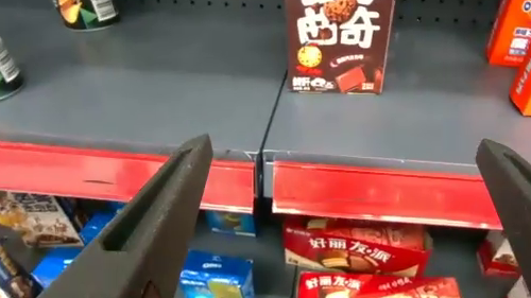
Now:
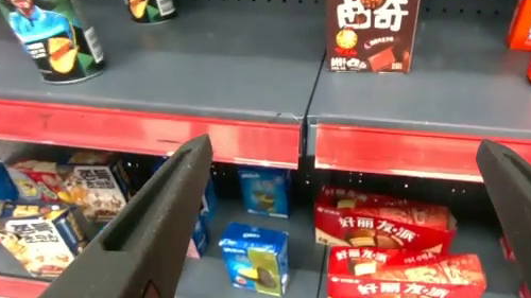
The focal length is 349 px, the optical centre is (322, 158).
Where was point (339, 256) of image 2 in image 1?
[309, 284]
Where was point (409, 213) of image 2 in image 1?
[384, 233]
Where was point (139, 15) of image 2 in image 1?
[72, 20]
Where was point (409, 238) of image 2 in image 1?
[384, 258]
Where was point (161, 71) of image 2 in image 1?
[92, 92]
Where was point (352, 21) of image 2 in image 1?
[315, 36]
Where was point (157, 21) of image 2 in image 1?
[95, 27]
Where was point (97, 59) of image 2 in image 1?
[8, 78]
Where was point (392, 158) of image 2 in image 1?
[362, 201]
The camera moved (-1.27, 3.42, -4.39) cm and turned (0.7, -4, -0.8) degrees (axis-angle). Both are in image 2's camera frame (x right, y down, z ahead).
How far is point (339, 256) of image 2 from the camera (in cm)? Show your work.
Match in image 1: (309, 284)
Lens distortion: small
Without the rotation = (309, 284) rotated by (-0.7, 4, 0.8) degrees = (332, 289)
Shift in y = 289 - 256 = 33 px
Pixels from centre = 289 - 158 = 131 px
Depth = (focal length × move down - pixels from centre × move ahead) / shift = (349 × 3.42 - 131 × (-4.39)) / 33 = (1193.58 - (-575.09)) / 33 = 1768.67 / 33 = 53.6 cm
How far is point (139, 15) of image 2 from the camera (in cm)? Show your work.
Match in image 1: (72, 20)
Lens distortion: small
Without the rotation = (72, 20) rotated by (-0.7, 4, 0.8) degrees = (110, 28)
Shift in x = 110 - 139 = -29 px
Pixels from centre = 110 - 322 = -212 px
Depth = (focal length × move right - pixels from centre × move ahead) / shift = (349 × (-1.27) - (-212) × (-4.39)) / (-29) = (-443.23 - 930.68) / (-29) = -1373.91 / (-29) = 47.4 cm
